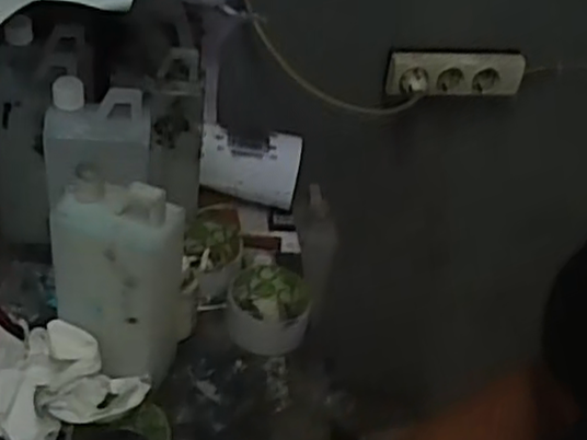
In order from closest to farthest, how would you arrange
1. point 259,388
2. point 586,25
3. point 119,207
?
point 119,207 → point 259,388 → point 586,25

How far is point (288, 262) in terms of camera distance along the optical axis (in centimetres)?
88.2

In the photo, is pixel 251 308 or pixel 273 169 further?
pixel 273 169

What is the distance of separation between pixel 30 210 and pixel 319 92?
0.365m

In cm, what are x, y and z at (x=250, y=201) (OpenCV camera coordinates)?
(-5.0, -2.1, 91.7)

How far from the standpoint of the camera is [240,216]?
909 mm

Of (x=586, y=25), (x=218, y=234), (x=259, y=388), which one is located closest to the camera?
(x=259, y=388)

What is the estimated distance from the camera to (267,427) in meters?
0.713

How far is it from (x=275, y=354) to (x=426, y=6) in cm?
48.4

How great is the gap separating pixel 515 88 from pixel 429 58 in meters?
0.133

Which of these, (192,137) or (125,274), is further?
(192,137)

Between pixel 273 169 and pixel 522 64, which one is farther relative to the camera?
pixel 522 64

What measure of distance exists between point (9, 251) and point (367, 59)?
478 millimetres

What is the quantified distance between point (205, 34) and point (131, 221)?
0.263 metres

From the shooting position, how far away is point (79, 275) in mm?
644

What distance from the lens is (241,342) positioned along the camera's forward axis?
0.774 meters

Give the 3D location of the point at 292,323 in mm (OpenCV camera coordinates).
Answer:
(-1, 97, 753)

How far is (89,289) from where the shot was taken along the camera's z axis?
65.0 centimetres

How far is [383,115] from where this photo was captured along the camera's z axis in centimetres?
100.9

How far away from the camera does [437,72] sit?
1055 mm

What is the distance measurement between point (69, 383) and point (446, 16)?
646mm

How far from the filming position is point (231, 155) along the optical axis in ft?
2.869

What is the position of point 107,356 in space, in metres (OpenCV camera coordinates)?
(-0.161, 0.118, 0.689)
